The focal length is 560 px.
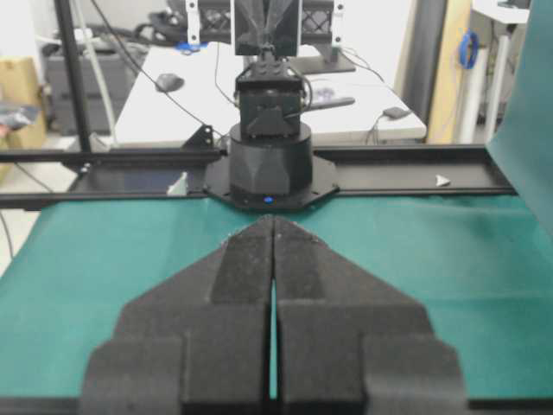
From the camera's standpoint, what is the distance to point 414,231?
2.454 feet

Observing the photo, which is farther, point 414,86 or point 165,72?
point 414,86

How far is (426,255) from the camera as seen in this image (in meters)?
0.697

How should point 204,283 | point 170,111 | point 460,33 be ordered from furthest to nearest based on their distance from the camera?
point 460,33 → point 170,111 → point 204,283

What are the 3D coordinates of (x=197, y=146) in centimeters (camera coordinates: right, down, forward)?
(-13.0, -11.9, 96.6)

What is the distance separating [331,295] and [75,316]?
54.3cm

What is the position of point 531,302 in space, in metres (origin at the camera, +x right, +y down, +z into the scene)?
(0.283, 0.095, 0.614)

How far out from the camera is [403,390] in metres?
0.079

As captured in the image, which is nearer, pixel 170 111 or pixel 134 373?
pixel 134 373

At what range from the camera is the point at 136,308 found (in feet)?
0.303

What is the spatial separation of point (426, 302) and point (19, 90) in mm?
3025

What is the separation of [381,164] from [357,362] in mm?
882

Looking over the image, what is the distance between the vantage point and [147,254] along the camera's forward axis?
27.37 inches

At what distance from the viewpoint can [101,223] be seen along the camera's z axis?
763mm

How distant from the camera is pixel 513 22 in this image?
207.9 cm

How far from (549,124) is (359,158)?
376mm

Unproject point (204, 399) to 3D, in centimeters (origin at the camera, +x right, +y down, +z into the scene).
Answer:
(-1.0, 2.6, 7.8)

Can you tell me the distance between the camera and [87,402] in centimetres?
7.9

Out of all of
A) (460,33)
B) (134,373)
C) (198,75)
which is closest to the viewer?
(134,373)

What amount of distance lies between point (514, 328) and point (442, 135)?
205.4 centimetres

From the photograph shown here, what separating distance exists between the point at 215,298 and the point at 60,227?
0.709 metres

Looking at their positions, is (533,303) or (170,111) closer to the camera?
(533,303)

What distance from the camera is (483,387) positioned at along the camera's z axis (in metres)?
0.504
